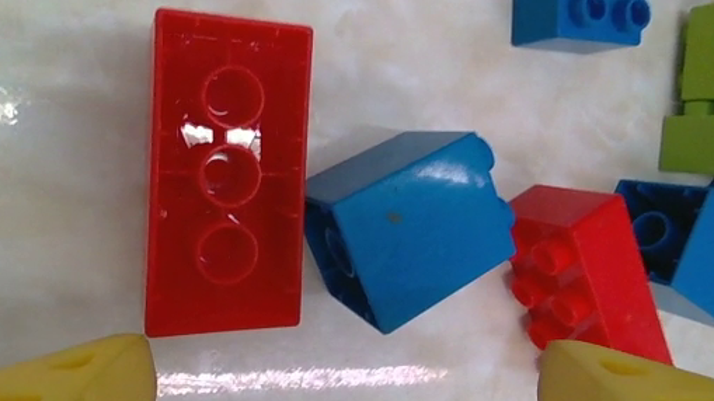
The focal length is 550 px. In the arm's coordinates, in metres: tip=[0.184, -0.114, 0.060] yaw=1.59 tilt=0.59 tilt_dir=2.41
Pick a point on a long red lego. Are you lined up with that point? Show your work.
Long red lego: pixel (227, 189)
Where the gripper would land: (295, 320)
Error right in the picture ≈ -0.014 m
Error up in the picture ≈ 0.028 m
Picture right, in the arm's axes = (cos(yaw), sin(yaw)) = (cos(1.59), sin(1.59)) = (-0.019, 1.000)
Picture up, in the arm's axes = (-sin(yaw), cos(yaw)) = (-1.000, -0.019)
Move = error right * picture right + error up * picture up = -0.014 * (-0.019, 1.000) + 0.028 * (-1.000, -0.019) = (-0.028, -0.015) m
Target = tip + move = (0.184, -0.114) + (-0.028, -0.015) = (0.156, -0.129) m
Distance to move = sqrt((-0.028)^2 + (-0.015)^2) = 0.032 m
Lined up (within 0.02 m)? 0.032 >= 0.02, so no
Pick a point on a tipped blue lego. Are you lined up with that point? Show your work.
Tipped blue lego: pixel (401, 230)
Where the gripper would land: (295, 320)
Error right in the picture ≈ 0.020 m
Error up in the picture ≈ 0.020 m
Picture right, in the arm's axes = (cos(yaw), sin(yaw)) = (cos(1.59), sin(1.59)) = (-0.019, 1.000)
Picture up, in the arm's axes = (-sin(yaw), cos(yaw)) = (-1.000, -0.019)
Move = error right * picture right + error up * picture up = 0.020 * (-0.019, 1.000) + 0.020 * (-1.000, -0.019) = (-0.020, 0.020) m
Target = tip + move = (0.184, -0.114) + (-0.020, 0.020) = (0.164, -0.094) m
Distance to move = sqrt((-0.020)^2 + 0.020^2) = 0.028 m
Lined up (within 0.02 m)? 0.028 >= 0.02, so no
